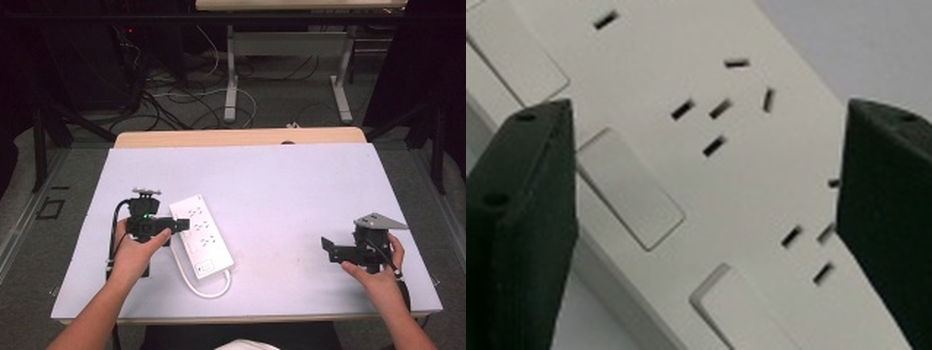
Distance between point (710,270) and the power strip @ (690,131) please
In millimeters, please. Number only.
36
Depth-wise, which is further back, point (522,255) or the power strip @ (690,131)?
power strip @ (690,131)
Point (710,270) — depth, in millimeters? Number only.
156
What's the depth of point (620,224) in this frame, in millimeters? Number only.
151
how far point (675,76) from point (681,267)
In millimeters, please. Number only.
51
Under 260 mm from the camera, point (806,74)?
Yes.
